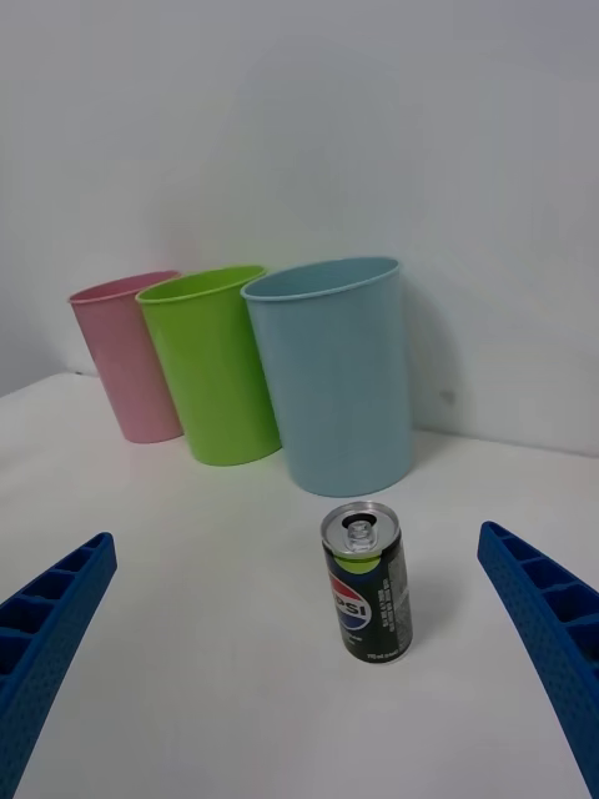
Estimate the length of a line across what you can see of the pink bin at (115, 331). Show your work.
True size ≈ 25.0 cm
Opposite edges: (124, 278), (126, 439)
Size in the image = sqrt((126 - 124)^2 + (439 - 278)^2) = 161 px
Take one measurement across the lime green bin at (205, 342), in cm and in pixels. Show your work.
True size ≈ 26.7 cm
Opposite edges: (198, 272), (232, 464)
Size in the image = sqrt((232 - 198)^2 + (464 - 272)^2) = 195 px
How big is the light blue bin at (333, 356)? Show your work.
True size ≈ 26.2 cm
Opposite edges: (318, 264), (351, 495)
Size in the image = sqrt((351 - 318)^2 + (495 - 264)^2) = 233 px
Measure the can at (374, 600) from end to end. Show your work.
True size ≈ 11.3 cm
Opposite edges: (354, 502), (387, 662)
Size in the image = sqrt((387 - 354)^2 + (662 - 502)^2) = 163 px
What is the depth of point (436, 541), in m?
0.44
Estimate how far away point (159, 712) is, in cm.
33.7
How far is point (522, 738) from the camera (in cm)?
28.0
